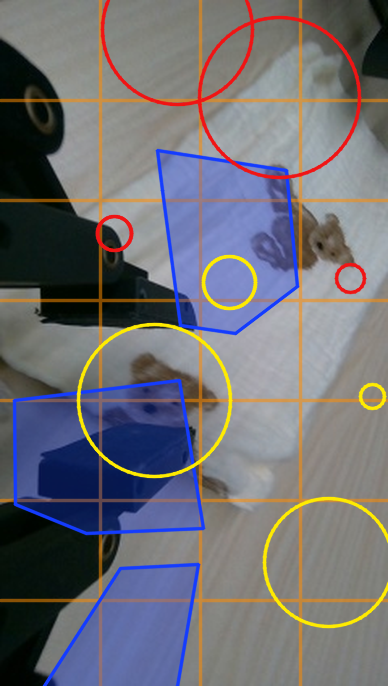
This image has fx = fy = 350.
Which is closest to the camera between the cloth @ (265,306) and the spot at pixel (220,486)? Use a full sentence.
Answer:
Of the two, the cloth @ (265,306) and the spot at pixel (220,486), the one nearest the camera is the spot at pixel (220,486).
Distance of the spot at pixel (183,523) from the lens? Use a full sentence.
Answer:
The image puts the spot at pixel (183,523) at a depth of 152 mm.
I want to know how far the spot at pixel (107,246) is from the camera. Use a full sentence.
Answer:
From where the picture was taken, the spot at pixel (107,246) is about 68 mm away.
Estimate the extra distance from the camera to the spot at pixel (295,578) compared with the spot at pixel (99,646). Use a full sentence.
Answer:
In this image, the spot at pixel (295,578) is behind the spot at pixel (99,646) by roughly 54 mm.
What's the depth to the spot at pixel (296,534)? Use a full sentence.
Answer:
The estimated depth of the spot at pixel (296,534) from the camera is 186 mm.
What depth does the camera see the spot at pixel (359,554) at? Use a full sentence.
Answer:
From the lens, the spot at pixel (359,554) is about 210 mm away.
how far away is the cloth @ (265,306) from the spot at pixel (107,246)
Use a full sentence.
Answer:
The estimated distance from the cloth @ (265,306) to the spot at pixel (107,246) is 139 mm.
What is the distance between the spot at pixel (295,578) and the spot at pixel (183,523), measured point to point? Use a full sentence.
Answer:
In the real scene, the spot at pixel (295,578) and the spot at pixel (183,523) are separated by 78 mm, point to point.
